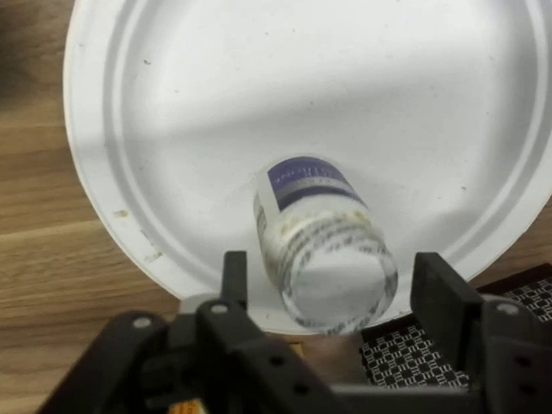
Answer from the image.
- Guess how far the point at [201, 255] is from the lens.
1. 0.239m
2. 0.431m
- 1.
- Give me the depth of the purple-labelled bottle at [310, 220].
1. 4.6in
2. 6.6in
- 2.
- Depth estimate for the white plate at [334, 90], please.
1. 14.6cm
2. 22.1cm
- 2.
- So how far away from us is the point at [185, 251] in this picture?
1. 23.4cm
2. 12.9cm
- 1.
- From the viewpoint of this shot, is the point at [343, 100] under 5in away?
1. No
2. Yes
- 1.
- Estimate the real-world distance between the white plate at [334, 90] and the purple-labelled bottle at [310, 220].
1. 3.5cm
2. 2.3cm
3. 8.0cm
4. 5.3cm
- 3.
